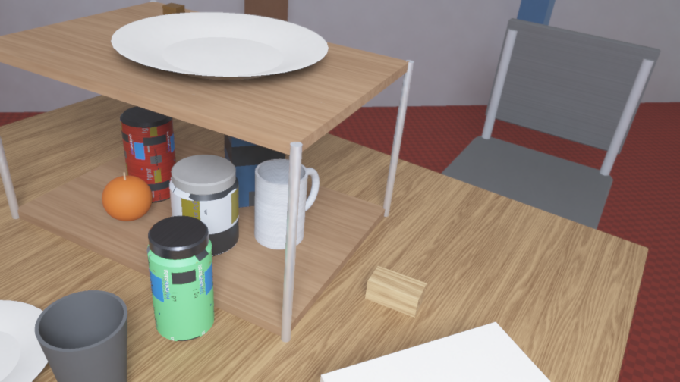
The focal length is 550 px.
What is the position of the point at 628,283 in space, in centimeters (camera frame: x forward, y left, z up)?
(72.6, -38.1, -12.3)

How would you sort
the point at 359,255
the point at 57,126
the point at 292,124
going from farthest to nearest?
the point at 57,126
the point at 359,255
the point at 292,124

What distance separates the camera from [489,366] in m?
0.477

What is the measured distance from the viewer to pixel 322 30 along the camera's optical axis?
9.429 ft

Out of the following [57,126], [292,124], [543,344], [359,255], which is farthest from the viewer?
[57,126]

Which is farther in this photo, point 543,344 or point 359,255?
point 359,255

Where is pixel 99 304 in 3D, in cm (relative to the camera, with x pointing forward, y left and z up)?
(49.3, 21.6, -10.2)

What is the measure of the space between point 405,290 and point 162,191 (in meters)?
0.363

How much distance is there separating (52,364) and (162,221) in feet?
0.517

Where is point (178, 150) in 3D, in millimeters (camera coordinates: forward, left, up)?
(901, 265, 67)

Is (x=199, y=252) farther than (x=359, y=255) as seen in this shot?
No

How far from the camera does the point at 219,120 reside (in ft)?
1.628

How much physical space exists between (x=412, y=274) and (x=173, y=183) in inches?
12.42

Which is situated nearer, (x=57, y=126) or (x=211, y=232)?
(x=211, y=232)

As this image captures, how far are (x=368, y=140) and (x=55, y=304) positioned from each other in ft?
7.816

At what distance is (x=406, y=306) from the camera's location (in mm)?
634

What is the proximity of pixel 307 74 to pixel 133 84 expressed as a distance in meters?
0.186

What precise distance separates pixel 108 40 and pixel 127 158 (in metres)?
0.156

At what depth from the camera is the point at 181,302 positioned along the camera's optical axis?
1.770 ft

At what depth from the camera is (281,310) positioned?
1.998 ft

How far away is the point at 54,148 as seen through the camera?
2.929 ft

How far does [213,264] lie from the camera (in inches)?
26.20

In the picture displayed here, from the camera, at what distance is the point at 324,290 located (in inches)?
26.03
